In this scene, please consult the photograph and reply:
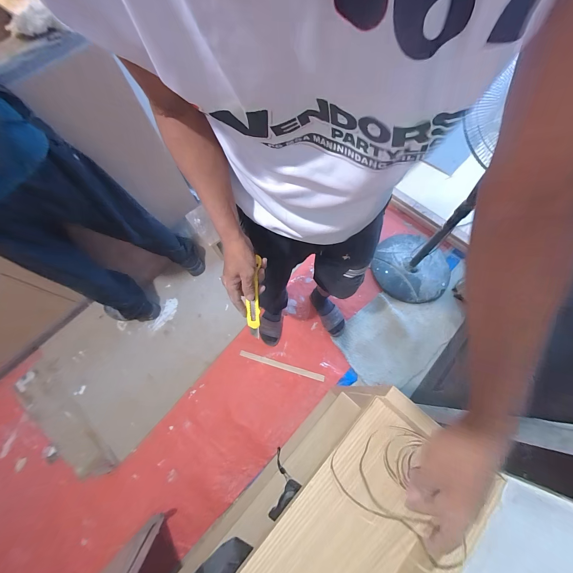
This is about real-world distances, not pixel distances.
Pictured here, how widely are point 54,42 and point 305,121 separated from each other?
2.803ft

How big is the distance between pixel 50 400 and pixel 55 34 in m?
1.329

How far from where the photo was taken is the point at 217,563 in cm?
54.8

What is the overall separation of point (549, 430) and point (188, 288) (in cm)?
131.6

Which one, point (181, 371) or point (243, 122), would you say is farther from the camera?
point (181, 371)

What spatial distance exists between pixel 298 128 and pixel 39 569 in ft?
4.843

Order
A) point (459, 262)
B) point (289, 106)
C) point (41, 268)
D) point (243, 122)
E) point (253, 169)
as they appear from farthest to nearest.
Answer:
point (459, 262) → point (41, 268) → point (253, 169) → point (243, 122) → point (289, 106)

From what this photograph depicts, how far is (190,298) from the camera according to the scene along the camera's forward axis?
130.4cm

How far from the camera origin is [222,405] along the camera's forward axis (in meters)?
1.115

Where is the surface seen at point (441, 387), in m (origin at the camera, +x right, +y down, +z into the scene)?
(0.548, 0.359, 0.910)

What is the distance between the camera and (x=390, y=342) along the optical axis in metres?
1.122

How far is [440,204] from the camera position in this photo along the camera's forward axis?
1.235m

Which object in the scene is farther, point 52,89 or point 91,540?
point 91,540

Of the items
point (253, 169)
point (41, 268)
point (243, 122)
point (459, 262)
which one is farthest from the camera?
point (459, 262)

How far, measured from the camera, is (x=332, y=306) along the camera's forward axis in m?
1.186

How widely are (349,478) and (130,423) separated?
1100 mm

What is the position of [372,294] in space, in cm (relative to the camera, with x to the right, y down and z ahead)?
(41.4, 3.9, 124.2)

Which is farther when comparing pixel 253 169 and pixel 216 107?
pixel 253 169

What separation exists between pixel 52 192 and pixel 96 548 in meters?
1.185

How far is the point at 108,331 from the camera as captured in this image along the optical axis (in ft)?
4.078

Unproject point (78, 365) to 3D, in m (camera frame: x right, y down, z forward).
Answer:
(-0.977, 0.371, 1.205)

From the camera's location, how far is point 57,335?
126.6 centimetres

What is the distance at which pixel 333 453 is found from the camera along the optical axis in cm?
36.4
